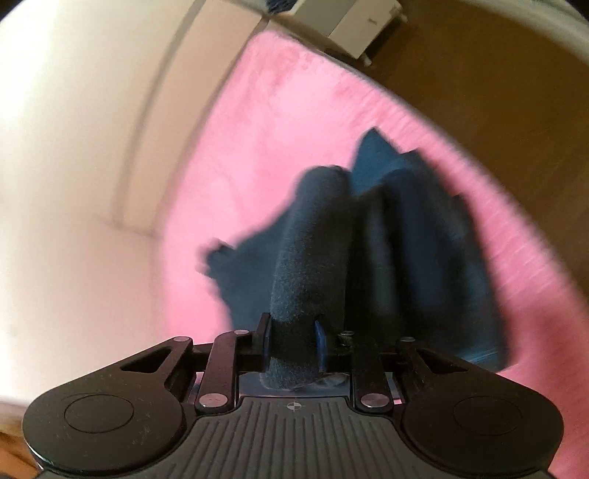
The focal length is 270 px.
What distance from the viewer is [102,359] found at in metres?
1.05

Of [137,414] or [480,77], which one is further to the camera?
[480,77]

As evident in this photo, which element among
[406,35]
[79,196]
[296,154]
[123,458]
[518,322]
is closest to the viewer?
[123,458]

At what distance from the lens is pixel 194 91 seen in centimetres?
111.1

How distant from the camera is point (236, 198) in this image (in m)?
0.78

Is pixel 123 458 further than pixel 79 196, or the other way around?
pixel 79 196

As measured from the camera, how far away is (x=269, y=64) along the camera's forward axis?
2.526 ft

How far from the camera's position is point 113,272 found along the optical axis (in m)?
1.34

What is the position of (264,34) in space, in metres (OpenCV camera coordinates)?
(-0.115, -0.905, 0.868)

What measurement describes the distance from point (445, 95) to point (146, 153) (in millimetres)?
1424

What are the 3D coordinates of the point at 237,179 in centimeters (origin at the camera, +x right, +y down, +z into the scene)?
(-16.3, -22.6, 79.7)

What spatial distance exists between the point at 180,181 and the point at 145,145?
285mm

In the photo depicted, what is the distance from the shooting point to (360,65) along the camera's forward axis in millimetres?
1060

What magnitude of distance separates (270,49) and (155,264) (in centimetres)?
131.7

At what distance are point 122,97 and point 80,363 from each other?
4.319ft

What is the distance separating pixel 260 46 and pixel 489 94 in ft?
2.86

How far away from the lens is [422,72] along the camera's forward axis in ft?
2.74

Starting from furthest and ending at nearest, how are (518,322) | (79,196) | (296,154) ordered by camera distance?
1. (79,196)
2. (296,154)
3. (518,322)

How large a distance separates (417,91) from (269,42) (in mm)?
592

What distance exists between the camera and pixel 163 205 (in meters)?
1.54

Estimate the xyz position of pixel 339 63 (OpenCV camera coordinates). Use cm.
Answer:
(10.7, -43.8, 51.9)

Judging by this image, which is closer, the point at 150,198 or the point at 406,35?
the point at 406,35

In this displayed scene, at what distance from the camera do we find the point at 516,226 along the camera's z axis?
23.1 cm
